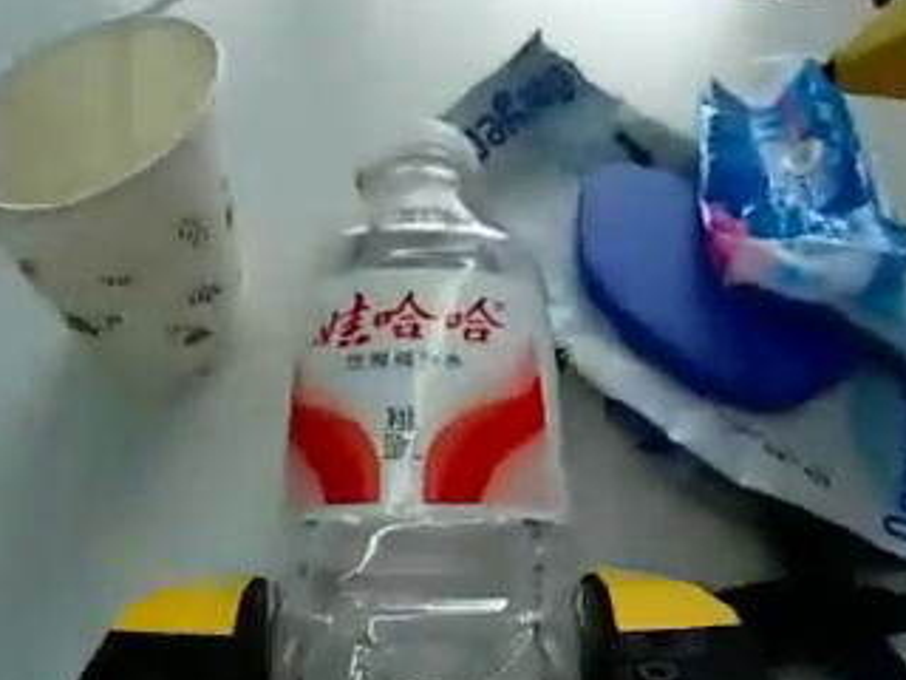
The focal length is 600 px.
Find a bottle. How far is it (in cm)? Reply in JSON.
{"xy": [423, 664], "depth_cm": 8.1}
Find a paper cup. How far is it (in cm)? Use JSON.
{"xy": [83, 160], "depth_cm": 14.0}
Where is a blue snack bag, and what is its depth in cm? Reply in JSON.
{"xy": [794, 188], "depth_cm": 18.5}
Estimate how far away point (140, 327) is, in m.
0.130
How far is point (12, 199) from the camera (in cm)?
12.1
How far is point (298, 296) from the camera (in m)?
0.177
